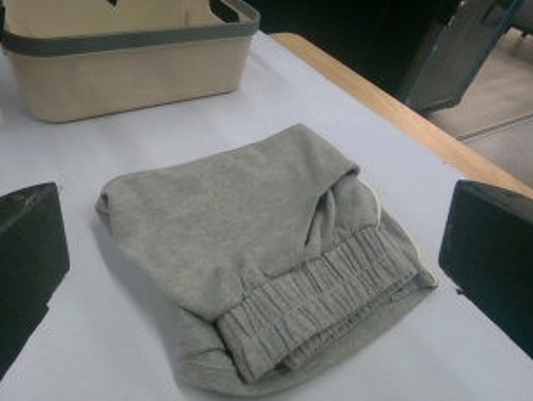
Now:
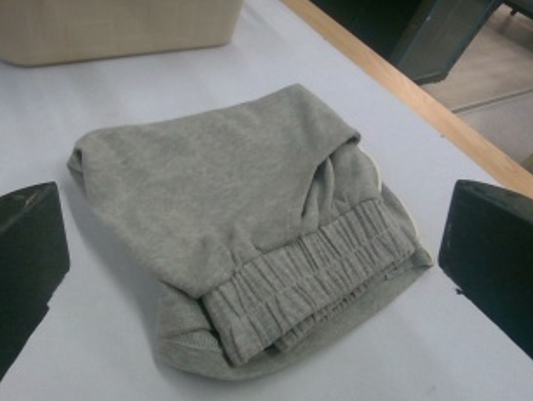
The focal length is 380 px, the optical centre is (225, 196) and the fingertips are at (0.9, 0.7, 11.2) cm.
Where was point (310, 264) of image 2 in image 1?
[315, 287]
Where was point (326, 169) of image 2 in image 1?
[328, 201]
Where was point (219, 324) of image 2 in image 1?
[231, 344]
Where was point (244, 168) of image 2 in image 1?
[253, 203]
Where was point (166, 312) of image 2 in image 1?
[184, 335]
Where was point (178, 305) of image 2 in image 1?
[195, 328]
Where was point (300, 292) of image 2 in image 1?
[305, 313]
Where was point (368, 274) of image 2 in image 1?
[370, 295]
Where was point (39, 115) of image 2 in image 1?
[69, 165]
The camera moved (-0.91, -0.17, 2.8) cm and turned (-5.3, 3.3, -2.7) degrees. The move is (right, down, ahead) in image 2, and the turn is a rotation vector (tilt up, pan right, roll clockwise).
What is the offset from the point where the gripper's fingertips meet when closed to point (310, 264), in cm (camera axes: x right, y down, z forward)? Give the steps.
Same point in image 1: (315, 287)
Lens distortion: small
With the camera's turn undone = (315, 287) rotated by (5.3, -3.3, 2.7) degrees = (287, 253)
Disparity in x = 287 − 310 = -23 px
Pixels from centre = 287 − 225 = 62 px
Depth = (focal length × move right − pixels from centre × move ahead) / disparity = (380 × (-0.91) − 62 × 2.8) / (-23) = (-345.8 − 173.6) / (-23) = -519.4 / (-23) = 22.6 cm
Right of the camera = (x − centre x) × depth / focal length = (310 − 225) × 22.6 / 380 = 5.1 cm
Down from the camera = (y − centre y) × depth / focal length = (264 − 196) × 22.6 / 380 = 4.0 cm
Offset = (right, down, depth) − fingertips = (5.1, 4.0, 22.6) − (0.9, 0.7, 11.2) = (4.2, 3.3, 11.4) cm
Would closing now pinch that exact spot? no
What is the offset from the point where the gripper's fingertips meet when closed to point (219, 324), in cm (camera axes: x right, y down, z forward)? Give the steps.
Same point in image 1: (231, 344)
Lens distortion: small
With the camera's turn undone = (231, 344) rotated by (5.3, -3.3, 2.7) degrees = (203, 305)
Disparity in y = 305 − 324 = -19 px
Pixels from centre = 305 − 196 = 109 px
Depth = (focal length × move down − pixels from centre × move ahead) / disparity = (380 × (-0.17) − 109 × 2.8) / (-19) = (-64.6 − 305.2) / (-19) = -369.8 / (-19) = 19.5 cm
Right of the camera = (x − centre x) × depth / focal length = (219 − 225) × 19.5 / 380 = -0.3 cm
Down from the camera = (y − centre y) × depth / focal length = (324 − 196) × 19.5 / 380 = 6.6 cm
Offset = (right, down, depth) − fingertips = (-0.3, 6.6, 19.5) − (0.9, 0.7, 11.2) = (-1.2, 5.9, 8.3) cm
Would closing now pinch that exact spot? no
